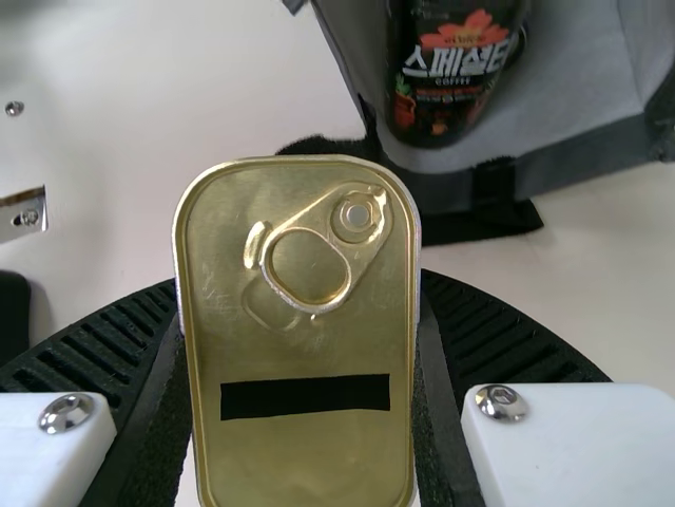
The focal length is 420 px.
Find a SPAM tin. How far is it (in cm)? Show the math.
Location: (300, 342)
Endpoints: (184, 331), (416, 331)
Size in the image = 416 - 184 = 232 px
Physical size ≈ 5.1 cm
Distance = focal length * physical size / size in the image = 420 * 5.1 / 232 = 9.2 cm
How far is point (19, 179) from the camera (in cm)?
31.3
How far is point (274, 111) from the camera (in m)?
0.309
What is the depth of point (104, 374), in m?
0.076
